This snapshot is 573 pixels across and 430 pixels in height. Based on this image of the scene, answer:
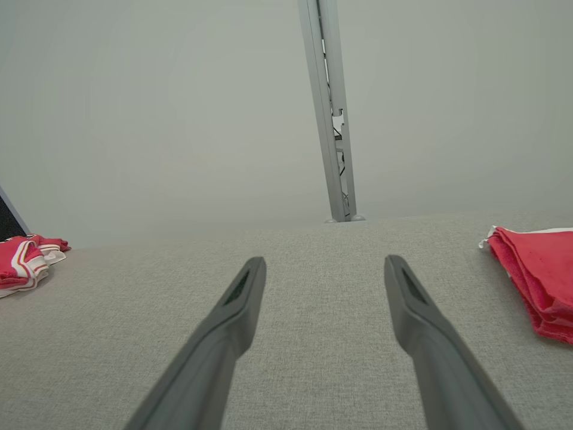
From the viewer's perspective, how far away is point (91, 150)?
0.833m

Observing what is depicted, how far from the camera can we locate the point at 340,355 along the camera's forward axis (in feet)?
0.754

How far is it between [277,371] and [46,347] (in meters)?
0.257

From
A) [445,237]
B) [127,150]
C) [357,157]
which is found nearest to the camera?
[445,237]

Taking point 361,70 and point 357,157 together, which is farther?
point 357,157

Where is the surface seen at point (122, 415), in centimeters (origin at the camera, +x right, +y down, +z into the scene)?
(-12.4, 15.1, 23.2)

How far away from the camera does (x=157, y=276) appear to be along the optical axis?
409 mm

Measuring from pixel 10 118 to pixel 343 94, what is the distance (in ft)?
2.896

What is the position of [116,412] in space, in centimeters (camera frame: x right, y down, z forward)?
(-12.9, 15.1, 23.5)

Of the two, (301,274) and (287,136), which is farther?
(287,136)

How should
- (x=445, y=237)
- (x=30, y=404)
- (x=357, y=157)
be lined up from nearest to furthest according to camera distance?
(x=30, y=404) → (x=445, y=237) → (x=357, y=157)

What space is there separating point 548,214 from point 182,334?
1.590 feet

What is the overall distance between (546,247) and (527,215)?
173 millimetres

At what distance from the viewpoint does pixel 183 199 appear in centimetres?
84.2

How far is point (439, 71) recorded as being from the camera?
57.6 cm

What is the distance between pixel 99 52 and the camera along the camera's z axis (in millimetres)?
711

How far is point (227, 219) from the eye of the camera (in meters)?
0.844

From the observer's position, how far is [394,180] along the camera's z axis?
70.3 cm

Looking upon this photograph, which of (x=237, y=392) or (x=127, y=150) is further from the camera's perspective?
(x=127, y=150)

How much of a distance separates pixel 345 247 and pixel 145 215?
70.3 centimetres

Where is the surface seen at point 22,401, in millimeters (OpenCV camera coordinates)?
(-228, 161, 267)

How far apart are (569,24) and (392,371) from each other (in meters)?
0.715

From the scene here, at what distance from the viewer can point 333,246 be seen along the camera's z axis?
15.37 inches
